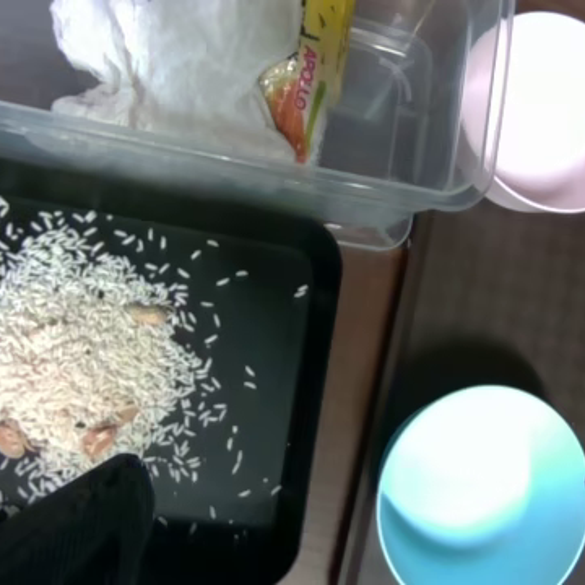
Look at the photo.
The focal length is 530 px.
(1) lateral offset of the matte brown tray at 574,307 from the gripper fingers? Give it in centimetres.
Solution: 13.7 cm right
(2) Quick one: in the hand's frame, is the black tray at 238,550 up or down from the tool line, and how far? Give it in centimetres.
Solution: 17.8 cm down
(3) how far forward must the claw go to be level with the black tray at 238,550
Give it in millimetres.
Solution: 123 mm
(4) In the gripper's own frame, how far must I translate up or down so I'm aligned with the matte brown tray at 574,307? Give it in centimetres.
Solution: 8.9 cm down
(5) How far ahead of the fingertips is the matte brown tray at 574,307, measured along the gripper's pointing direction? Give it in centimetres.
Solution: 23.8 cm
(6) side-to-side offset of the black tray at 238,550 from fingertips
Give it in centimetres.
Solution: 6.9 cm left
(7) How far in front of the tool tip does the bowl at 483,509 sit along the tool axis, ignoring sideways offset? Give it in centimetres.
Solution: 15.9 cm
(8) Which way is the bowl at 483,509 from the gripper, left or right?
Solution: right
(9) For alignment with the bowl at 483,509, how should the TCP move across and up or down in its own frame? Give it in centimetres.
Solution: 7.1 cm right and 18.6 cm down
